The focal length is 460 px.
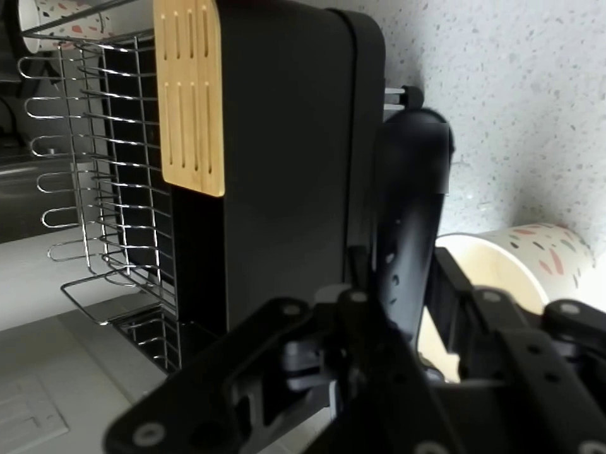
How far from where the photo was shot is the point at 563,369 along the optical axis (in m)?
0.090

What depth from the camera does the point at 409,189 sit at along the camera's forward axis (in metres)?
0.124

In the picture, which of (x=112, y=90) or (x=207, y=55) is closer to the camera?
(x=207, y=55)

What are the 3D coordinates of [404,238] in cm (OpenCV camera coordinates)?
(2.9, 0.3, 13.2)

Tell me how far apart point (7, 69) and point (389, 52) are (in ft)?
3.733

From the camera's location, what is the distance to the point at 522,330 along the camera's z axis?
10.3 centimetres

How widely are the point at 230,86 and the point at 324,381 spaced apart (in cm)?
16.3

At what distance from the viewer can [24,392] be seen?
2.206 feet

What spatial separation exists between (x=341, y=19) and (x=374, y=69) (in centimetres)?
3.7

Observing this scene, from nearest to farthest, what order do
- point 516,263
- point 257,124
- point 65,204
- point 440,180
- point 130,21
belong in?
point 440,180 < point 516,263 < point 257,124 < point 130,21 < point 65,204

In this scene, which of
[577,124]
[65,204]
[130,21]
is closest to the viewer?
[577,124]

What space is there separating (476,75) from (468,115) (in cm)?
2.8

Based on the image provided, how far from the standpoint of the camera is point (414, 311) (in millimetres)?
143

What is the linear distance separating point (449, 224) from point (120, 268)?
1.579 feet

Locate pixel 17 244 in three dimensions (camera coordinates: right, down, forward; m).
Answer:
(-0.413, 0.026, 0.680)

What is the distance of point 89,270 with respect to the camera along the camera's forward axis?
2.212ft

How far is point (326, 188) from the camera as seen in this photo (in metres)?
0.302

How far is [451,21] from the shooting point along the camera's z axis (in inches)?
13.05

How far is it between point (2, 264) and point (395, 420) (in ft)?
2.376

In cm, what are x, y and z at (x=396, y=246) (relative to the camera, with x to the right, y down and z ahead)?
(2.7, 0.6, 13.4)

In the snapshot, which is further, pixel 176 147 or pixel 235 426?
pixel 176 147

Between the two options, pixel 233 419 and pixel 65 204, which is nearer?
pixel 233 419

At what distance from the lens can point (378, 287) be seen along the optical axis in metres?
0.137
